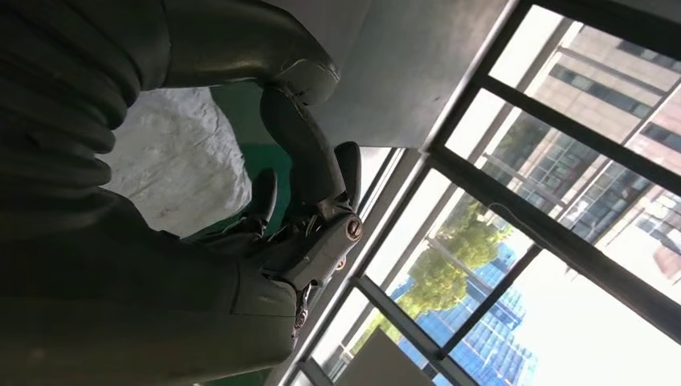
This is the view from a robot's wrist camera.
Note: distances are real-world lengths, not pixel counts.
(1) how far apart point 625,160 and point 501,193
Use a full sentence.
Solution: The distance of point 625,160 from point 501,193 is about 0.45 m.
(2) Distance from camera: which is greater, point 501,193 or point 598,130? Use a full sentence.
Solution: Between point 598,130 and point 501,193, the one that lies farther from the camera is point 501,193.
(3) Could you estimate how far point 625,160 is from the camera? Use a full sentence.
Solution: The camera depth at point 625,160 is 1.27 m.
